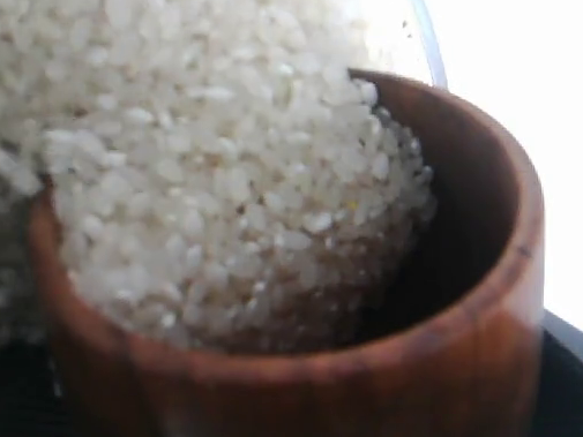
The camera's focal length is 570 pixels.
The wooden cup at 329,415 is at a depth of 6.0 cm.
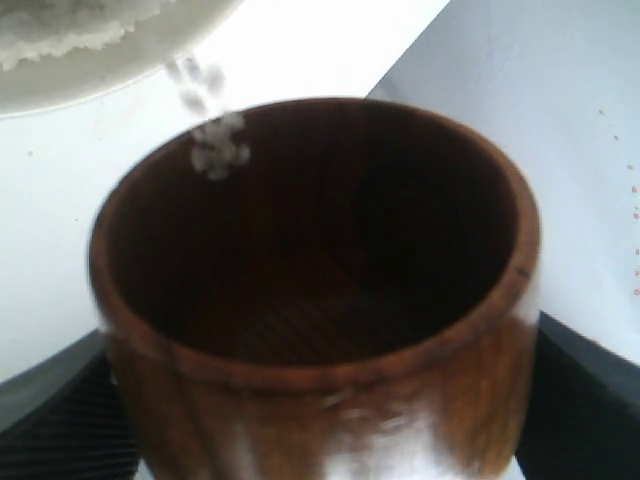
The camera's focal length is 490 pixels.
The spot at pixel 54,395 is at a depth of 7.6 cm.
